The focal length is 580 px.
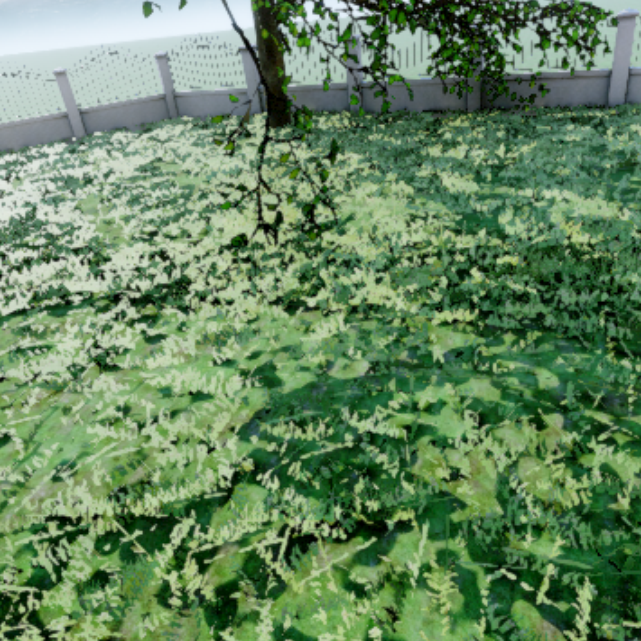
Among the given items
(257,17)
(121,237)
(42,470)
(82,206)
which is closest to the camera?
(42,470)

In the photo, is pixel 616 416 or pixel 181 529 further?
pixel 616 416

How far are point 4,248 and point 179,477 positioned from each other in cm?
840

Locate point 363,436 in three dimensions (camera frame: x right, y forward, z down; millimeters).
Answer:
(434, 5706, 1149)

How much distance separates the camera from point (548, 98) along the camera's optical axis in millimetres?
16352

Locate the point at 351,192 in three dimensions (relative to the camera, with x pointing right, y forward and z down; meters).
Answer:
(0.67, 12.42, -2.74)

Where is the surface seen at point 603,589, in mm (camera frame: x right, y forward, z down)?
(2024, 4053, 1920)

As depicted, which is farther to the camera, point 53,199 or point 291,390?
point 53,199

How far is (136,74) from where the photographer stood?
4198cm

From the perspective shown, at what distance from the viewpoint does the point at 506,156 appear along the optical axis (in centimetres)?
1296

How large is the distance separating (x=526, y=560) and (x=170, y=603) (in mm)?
2744

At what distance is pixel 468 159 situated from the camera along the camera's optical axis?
12.9 m

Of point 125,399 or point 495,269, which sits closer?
point 125,399

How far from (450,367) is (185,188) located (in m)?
9.44

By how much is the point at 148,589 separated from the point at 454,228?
7.43 metres

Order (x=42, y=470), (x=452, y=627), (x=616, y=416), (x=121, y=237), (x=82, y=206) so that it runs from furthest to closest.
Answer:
1. (x=82, y=206)
2. (x=121, y=237)
3. (x=42, y=470)
4. (x=616, y=416)
5. (x=452, y=627)

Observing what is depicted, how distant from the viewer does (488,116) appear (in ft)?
52.7

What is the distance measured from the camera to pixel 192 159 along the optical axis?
1611 cm

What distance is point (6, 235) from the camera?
12.6m

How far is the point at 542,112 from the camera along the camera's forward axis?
16.0m

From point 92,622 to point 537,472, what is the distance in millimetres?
3839

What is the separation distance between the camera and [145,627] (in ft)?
13.7

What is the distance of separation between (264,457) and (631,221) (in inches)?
288
